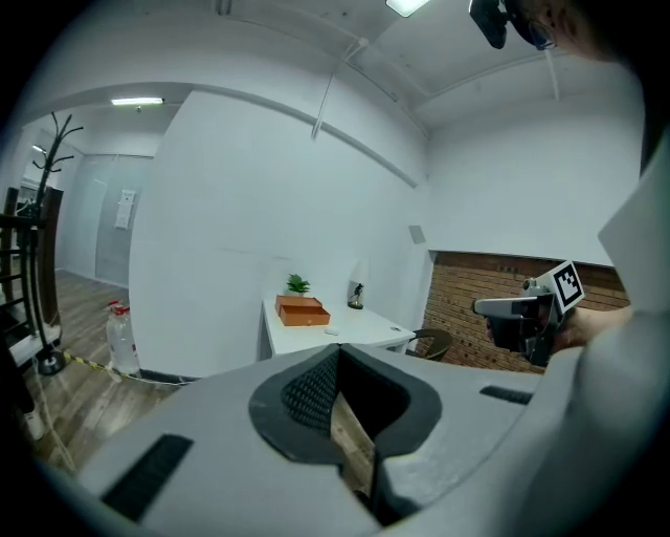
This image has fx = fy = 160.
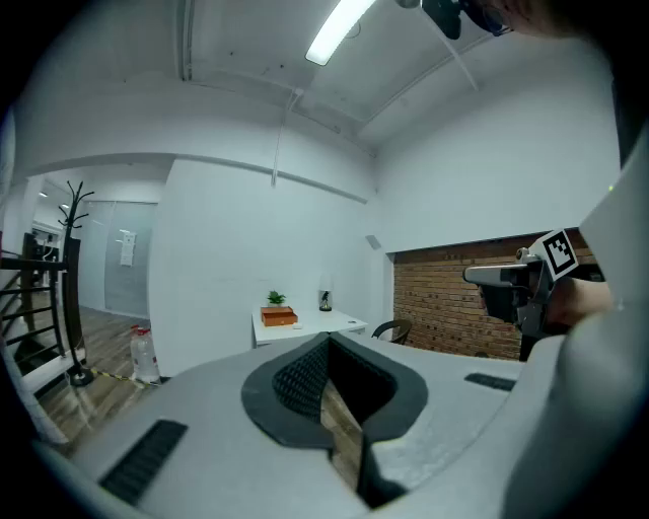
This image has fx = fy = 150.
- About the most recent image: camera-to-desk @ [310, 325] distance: 1061 millimeters
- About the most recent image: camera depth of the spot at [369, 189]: 2046 millimeters
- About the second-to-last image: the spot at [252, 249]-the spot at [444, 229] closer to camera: the spot at [252, 249]
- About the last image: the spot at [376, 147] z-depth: 2117 millimeters
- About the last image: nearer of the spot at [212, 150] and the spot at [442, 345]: the spot at [212, 150]
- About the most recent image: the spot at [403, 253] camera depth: 1888 millimeters
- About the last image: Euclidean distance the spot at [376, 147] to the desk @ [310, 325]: 2707 millimeters
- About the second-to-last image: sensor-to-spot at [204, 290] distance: 818 millimeters
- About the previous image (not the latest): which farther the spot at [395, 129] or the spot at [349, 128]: the spot at [395, 129]
